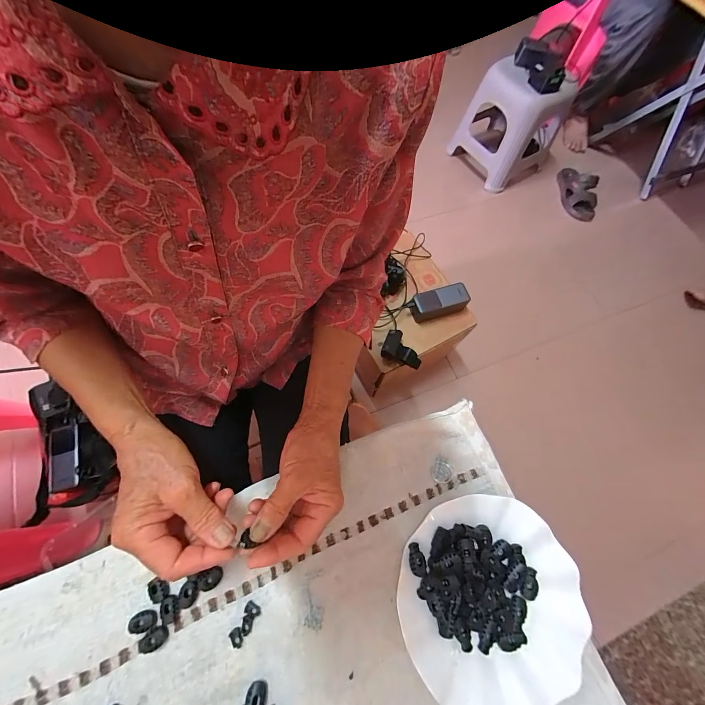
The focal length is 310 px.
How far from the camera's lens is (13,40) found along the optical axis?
0.116 metres

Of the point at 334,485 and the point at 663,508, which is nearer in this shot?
the point at 334,485

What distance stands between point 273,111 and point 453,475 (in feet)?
1.228

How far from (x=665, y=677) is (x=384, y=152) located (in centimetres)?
123.0

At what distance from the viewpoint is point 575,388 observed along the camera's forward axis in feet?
4.931

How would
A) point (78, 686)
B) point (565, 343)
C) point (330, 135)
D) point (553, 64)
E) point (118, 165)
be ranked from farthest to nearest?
point (565, 343)
point (553, 64)
point (78, 686)
point (330, 135)
point (118, 165)

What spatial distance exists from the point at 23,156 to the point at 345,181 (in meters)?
0.195

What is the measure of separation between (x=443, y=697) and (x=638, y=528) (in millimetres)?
1406

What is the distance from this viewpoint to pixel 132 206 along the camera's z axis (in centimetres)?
20.5

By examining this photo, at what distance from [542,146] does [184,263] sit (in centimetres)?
147.6

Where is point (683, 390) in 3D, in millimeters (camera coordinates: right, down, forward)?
(1230, 141, 1142)

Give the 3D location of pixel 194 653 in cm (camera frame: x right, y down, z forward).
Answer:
(-15.1, 28.8, 29.4)

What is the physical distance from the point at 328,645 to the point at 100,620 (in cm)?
22.1

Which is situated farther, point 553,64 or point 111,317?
point 553,64

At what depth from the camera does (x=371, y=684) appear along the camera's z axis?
0.291 meters

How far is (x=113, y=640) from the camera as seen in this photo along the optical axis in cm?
29.3

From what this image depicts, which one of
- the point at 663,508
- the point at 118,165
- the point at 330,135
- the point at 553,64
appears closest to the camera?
the point at 118,165

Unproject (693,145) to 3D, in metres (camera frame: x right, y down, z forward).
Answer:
(1.390, -0.843, 1.256)

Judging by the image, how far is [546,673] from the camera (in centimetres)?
29.2

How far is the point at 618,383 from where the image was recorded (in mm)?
1344

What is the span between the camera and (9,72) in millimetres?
123

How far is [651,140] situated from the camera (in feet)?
4.254

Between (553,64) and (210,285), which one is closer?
(210,285)
